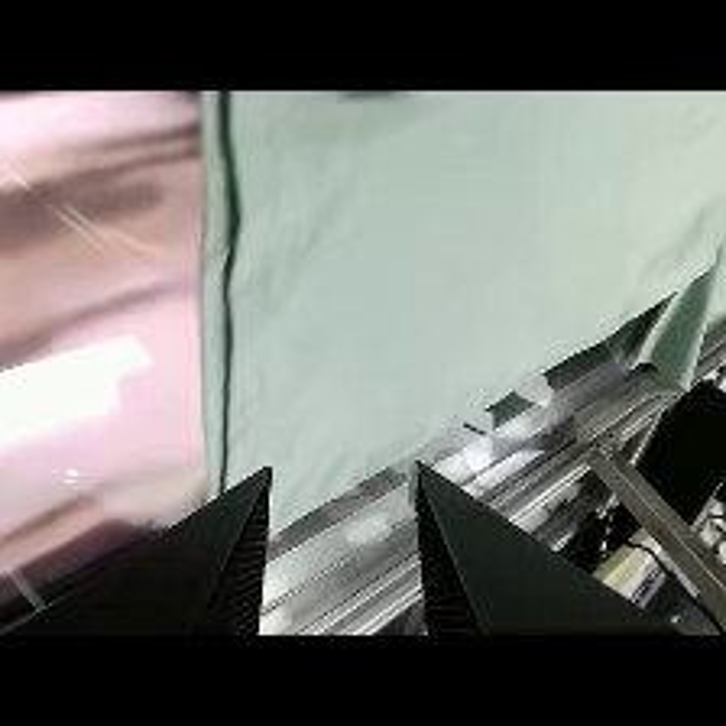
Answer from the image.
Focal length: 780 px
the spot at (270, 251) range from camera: 24 cm.
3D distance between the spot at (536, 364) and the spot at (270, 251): 26 cm.
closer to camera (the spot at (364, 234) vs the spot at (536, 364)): The spot at (364, 234).
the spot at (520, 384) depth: 45 cm.
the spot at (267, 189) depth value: 22 cm.
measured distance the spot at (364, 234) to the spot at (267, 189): 5 cm.
